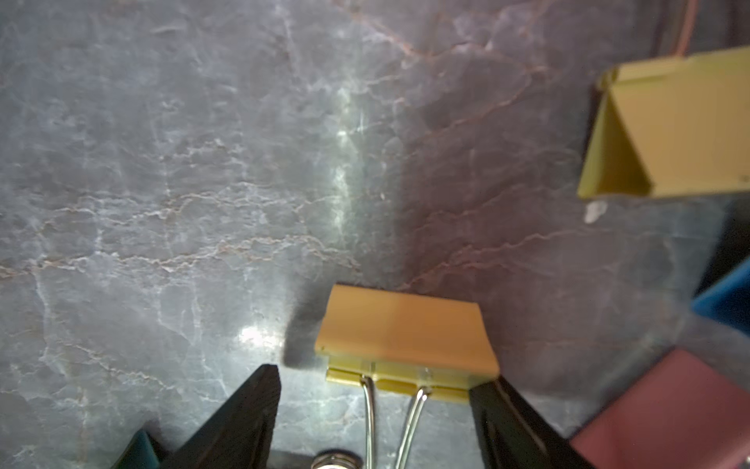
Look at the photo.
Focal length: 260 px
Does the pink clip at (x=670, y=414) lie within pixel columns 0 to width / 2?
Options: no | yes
no
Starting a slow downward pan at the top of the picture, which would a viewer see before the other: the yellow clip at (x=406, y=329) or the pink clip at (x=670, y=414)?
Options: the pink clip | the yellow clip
the yellow clip
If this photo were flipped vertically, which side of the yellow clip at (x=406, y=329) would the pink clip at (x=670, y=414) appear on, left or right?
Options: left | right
right
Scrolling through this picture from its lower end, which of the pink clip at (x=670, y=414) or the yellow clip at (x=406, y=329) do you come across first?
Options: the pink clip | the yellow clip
the pink clip
